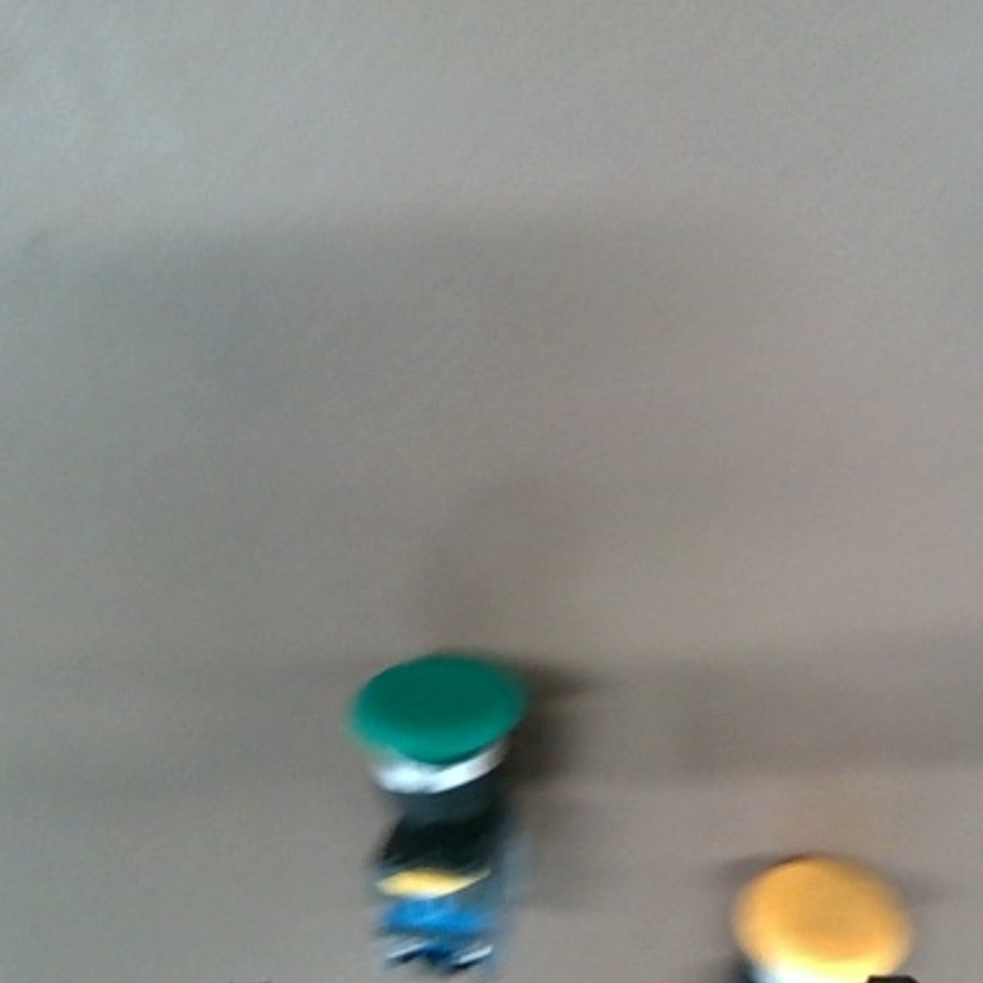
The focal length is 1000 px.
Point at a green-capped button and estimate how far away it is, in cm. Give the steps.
Pixel: (440, 707)
Endpoints: (352, 709), (524, 709)
Span in pixels = 524 - 352 = 172 px
Actual span ≈ 3.9 cm
Depth = focal length * actual span / span in pixels = 1000 * 3.9 / 172 = 22.7 cm
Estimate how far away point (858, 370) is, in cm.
20.5
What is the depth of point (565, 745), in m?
0.255
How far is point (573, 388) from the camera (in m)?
0.213
